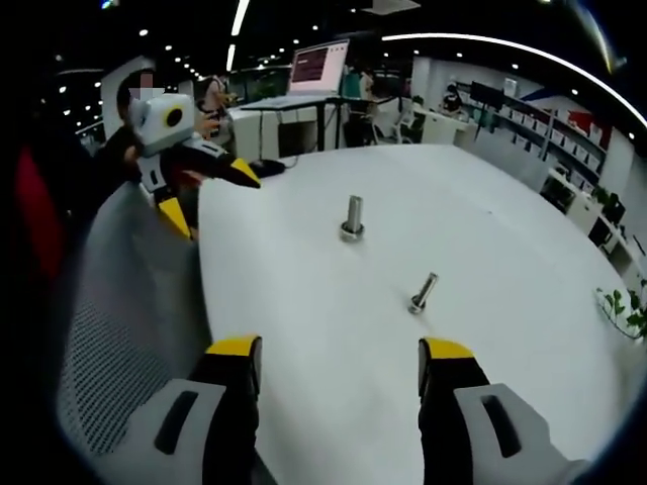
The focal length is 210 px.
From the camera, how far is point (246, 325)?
8.33 inches

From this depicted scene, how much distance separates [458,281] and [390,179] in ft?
1.057

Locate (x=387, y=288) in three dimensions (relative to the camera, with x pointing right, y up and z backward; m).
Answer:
(0.069, -0.051, -0.256)

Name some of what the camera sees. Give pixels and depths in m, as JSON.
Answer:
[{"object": "small bolt", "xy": [421, 294], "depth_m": 0.216}]

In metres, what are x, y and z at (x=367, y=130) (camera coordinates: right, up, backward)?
(0.394, 1.275, -2.089)

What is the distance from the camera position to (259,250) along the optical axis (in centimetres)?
30.1

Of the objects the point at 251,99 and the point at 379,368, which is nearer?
the point at 379,368

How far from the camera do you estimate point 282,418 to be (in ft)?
0.463

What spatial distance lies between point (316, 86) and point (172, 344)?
2.954 feet

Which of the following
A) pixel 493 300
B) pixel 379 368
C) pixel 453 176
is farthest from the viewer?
pixel 453 176

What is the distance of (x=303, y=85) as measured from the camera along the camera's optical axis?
722 millimetres

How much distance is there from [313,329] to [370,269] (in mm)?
112

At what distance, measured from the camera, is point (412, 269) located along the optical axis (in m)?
0.281

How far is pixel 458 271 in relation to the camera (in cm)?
27.8

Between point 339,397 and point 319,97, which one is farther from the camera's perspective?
point 319,97

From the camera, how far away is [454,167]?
642mm

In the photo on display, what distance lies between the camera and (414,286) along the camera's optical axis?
10.17 inches

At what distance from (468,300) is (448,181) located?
0.421 meters
